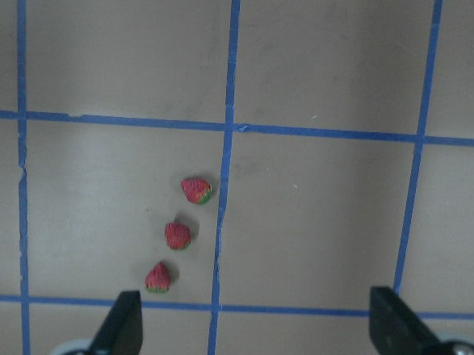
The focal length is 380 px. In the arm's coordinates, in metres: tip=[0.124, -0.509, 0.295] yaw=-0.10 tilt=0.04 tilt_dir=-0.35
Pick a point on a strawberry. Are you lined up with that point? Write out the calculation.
Strawberry: pixel (157, 281)
Going straight down, the gripper lands at: (227, 181)
Gap right in the image ~ -0.088 m
Gap up in the image ~ -0.118 m
Image right, in the arm's axes = (cos(yaw), sin(yaw)) = (cos(-0.10), sin(-0.10)) = (0.995, -0.100)
Image up, in the arm's axes = (-sin(yaw), cos(yaw)) = (0.100, 0.995)
Move = gap right * image right + gap up * image up = -0.088 * (0.995, -0.100) + (-0.118) * (0.100, 0.995) = (-0.099, -0.109) m
Target = tip + move = (0.124, -0.509) + (-0.099, -0.109) = (0.025, -0.618) m
Length of the move = sqrt((-0.099)**2 + (-0.109)**2) = 0.147 m
Lined up (within 0.02 m)? 0.147 >= 0.02, so no
